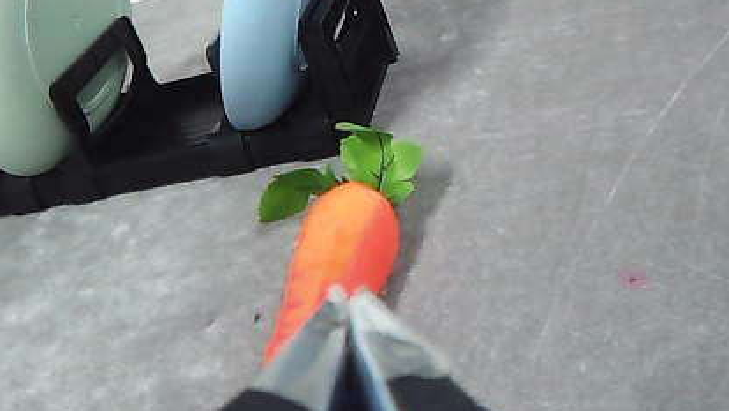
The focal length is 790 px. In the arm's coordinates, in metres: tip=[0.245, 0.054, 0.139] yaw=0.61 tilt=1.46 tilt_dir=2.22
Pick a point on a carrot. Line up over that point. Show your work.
Carrot: at (340, 247)
Spot straight below the gripper: below the picture
Offset right in the picture ≈ -0.031 m
Offset up in the picture ≈ 0.158 m
Picture right, in the arm's axes = (cos(yaw), sin(yaw)) = (cos(0.61), sin(0.61)) = (0.820, 0.573)
Picture up, in the arm's axes = (-sin(yaw), cos(yaw)) = (-0.573, 0.820)
Move = offset right · picture right + offset up · picture up = -0.031 · (0.820, 0.573) + 0.158 · (-0.573, 0.820) = (-0.116, 0.112) m
Goal = tip + move = (0.245, 0.054) + (-0.116, 0.112) = (0.129, 0.166) m
Distance to move = √((-0.116)² + 0.112²) = 0.161 m
Lined up before moving (within 0.02 m)? 0.161 ≥ 0.02, so no
